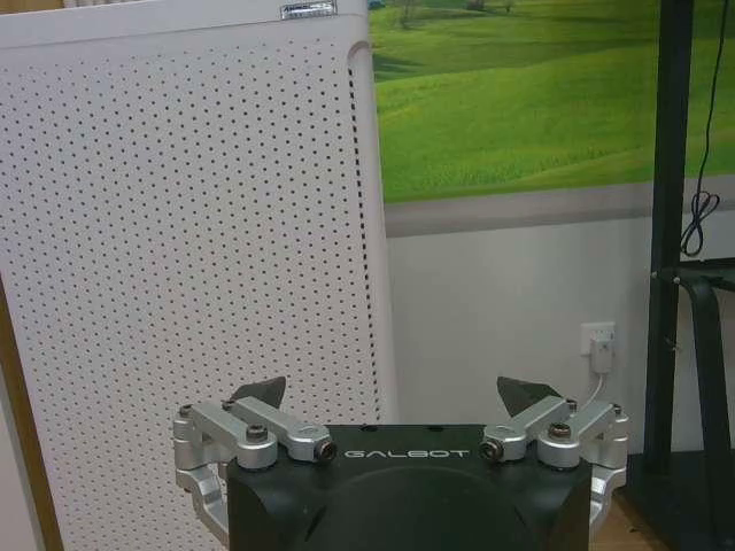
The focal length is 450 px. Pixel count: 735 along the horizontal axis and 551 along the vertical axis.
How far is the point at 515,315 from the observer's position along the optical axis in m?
1.154

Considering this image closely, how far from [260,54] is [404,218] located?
0.612m

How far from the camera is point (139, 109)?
0.586 m

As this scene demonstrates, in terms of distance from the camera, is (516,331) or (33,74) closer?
(33,74)

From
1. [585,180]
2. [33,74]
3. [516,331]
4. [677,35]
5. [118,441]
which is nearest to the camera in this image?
[33,74]

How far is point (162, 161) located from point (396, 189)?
0.618m

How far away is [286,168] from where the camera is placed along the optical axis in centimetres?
59.3

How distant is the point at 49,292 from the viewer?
64.2 cm

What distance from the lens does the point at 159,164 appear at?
59.9cm

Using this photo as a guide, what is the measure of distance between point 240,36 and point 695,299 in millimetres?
918

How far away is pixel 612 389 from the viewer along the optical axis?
1.179 m

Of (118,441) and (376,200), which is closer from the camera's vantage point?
(376,200)

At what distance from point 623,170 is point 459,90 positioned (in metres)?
0.433

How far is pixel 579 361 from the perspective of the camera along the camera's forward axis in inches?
46.00

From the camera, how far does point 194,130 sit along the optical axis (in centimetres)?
58.8

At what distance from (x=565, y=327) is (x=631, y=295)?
0.582ft

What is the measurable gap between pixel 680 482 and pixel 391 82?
3.785 feet

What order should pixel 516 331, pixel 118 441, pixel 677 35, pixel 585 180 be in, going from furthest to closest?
pixel 516 331, pixel 585 180, pixel 677 35, pixel 118 441

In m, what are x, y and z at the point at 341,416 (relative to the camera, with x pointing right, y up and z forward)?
(-0.039, -0.191, 0.651)

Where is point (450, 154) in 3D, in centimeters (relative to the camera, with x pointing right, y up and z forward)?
(19.6, 30.8, 108.5)

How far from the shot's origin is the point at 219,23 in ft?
1.843

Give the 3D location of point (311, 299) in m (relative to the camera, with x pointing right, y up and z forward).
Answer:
(-0.078, -0.022, 0.625)

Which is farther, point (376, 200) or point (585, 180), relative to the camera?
point (585, 180)
